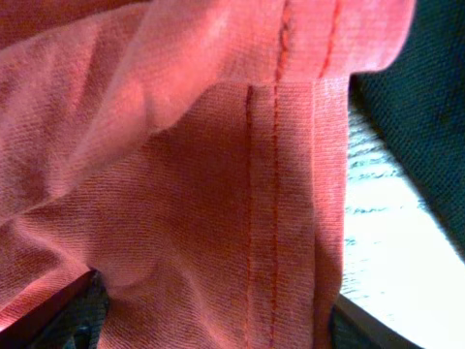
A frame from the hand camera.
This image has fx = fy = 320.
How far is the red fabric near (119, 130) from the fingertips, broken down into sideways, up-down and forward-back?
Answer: left 1.8cm, up 5.0cm, back 0.2cm
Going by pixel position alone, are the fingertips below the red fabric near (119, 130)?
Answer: yes
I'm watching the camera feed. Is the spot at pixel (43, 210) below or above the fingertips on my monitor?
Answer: above
